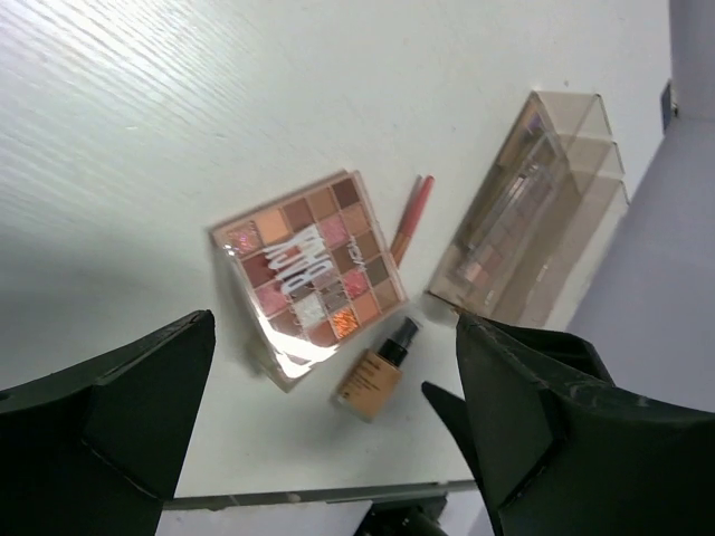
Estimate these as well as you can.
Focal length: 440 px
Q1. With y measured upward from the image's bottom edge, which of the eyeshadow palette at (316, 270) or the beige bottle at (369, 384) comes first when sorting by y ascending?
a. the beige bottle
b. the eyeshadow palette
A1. a.

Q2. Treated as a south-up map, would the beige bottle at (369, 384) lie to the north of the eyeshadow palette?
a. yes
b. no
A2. a.

